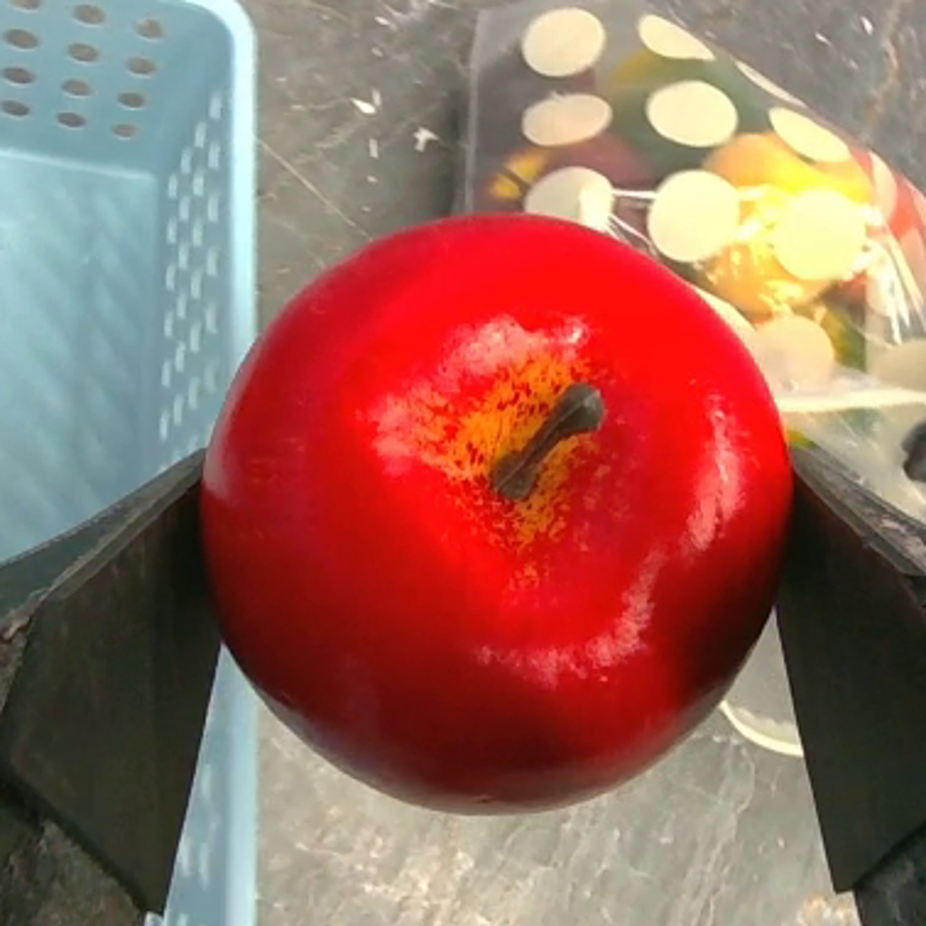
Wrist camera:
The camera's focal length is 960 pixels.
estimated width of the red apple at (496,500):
0.070 m
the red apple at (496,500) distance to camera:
0.106 m
